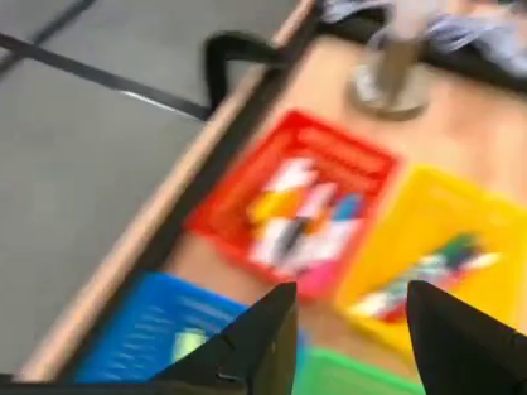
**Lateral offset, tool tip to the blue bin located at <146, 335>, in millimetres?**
Probably 132mm left.

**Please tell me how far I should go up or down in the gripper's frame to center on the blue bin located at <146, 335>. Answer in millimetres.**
Go 111mm down.

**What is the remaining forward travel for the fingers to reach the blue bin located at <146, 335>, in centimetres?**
About 14.8cm, forward only.

